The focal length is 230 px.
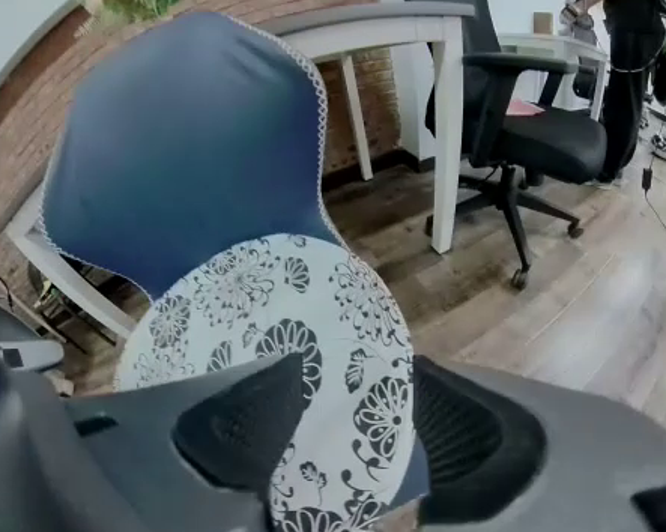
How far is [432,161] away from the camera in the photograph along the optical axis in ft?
3.878

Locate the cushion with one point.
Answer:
(248, 319)

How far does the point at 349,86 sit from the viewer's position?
0.977 metres

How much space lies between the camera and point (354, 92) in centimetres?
100.4

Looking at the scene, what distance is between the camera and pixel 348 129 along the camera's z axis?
112.8cm

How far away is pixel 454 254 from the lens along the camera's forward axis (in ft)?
2.618

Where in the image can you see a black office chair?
[499, 107]

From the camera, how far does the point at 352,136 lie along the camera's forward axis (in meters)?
1.156

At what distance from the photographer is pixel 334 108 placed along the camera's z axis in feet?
3.418

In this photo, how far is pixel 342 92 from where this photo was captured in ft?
3.264
